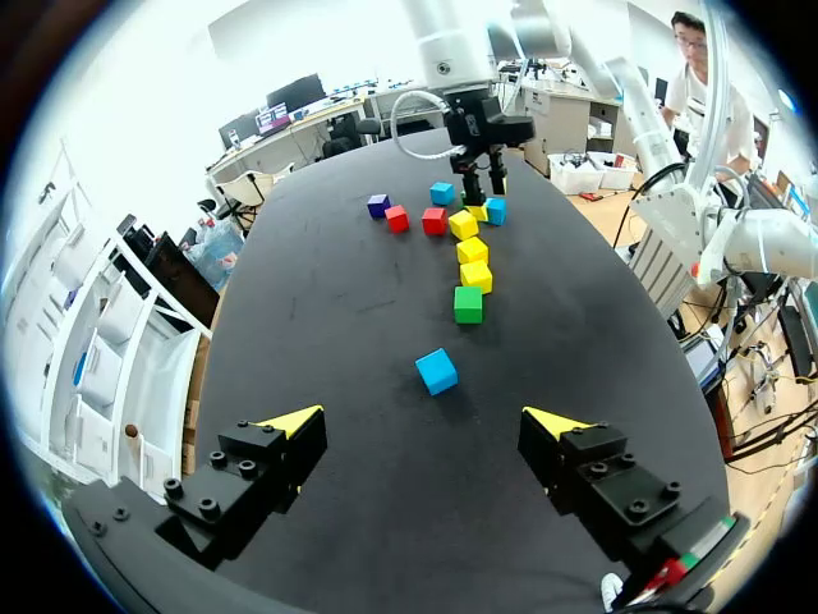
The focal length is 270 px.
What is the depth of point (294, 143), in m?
2.485
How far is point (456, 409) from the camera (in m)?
0.251
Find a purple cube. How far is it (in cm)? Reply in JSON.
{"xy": [378, 204], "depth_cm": 43.9}
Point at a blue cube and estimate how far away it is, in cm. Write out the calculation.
Location: (439, 374)
Edges: (429, 355), (447, 389)
Size in the image = sqrt((447 - 429)^2 + (389 - 355)^2) = 38 px
True size ≈ 3.7 cm
Distance from the camera = focal length * true size / size in the image = 270 * 3.7 / 38 = 26.3 cm
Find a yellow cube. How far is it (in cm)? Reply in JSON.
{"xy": [476, 274], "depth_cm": 30.7}
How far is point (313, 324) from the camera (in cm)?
34.4
